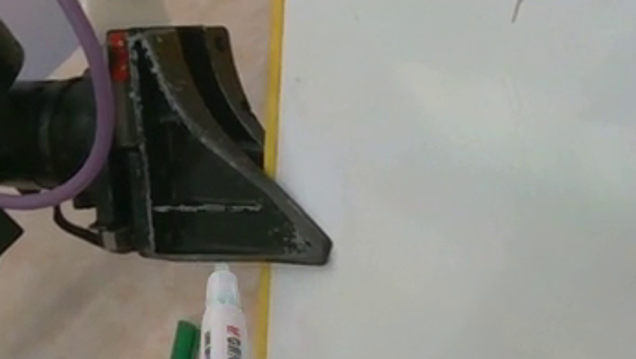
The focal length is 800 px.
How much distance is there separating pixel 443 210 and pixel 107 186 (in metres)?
0.148

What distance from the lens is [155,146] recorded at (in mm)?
348

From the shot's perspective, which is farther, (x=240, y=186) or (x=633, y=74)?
(x=240, y=186)

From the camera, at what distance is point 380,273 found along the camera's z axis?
0.326 m

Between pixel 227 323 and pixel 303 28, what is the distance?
179 mm

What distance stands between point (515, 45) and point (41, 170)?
23.0 cm

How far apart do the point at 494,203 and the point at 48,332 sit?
0.353 meters

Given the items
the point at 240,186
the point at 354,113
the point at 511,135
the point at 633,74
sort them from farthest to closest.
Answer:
the point at 240,186, the point at 354,113, the point at 511,135, the point at 633,74

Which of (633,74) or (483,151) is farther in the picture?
(483,151)

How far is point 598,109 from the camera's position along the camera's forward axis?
26.0cm

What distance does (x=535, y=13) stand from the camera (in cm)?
26.6

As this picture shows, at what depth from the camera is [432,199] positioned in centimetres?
30.4

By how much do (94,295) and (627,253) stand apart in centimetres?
37.1

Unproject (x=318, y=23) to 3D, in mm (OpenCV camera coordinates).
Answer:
(-1, -60, 319)

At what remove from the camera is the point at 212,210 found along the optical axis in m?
0.348

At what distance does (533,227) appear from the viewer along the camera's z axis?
0.923 feet

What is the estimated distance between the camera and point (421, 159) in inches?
11.97

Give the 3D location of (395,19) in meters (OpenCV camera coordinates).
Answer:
(0.027, -0.057, 0.298)

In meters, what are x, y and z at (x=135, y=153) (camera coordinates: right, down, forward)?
(-0.081, -0.011, 0.349)

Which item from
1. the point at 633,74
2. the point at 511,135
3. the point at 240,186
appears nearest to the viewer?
the point at 633,74

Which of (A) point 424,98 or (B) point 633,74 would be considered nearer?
(B) point 633,74

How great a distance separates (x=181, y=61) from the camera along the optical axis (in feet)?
1.147

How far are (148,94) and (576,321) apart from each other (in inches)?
7.64
